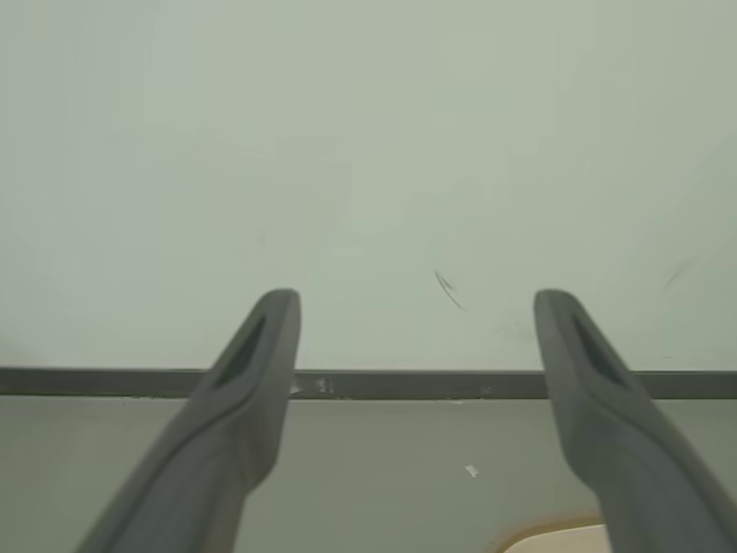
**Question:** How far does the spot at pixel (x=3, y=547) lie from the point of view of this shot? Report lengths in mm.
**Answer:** roughly 631 mm

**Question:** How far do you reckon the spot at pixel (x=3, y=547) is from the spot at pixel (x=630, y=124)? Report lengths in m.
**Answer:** roughly 0.758 m

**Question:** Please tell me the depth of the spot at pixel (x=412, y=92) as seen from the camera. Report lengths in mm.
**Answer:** roughly 540 mm

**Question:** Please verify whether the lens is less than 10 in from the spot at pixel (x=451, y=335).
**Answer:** no

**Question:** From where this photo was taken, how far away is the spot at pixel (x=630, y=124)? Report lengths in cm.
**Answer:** roughly 53.5 cm

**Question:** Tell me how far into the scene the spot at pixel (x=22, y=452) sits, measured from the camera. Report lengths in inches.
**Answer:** roughly 29.0 in

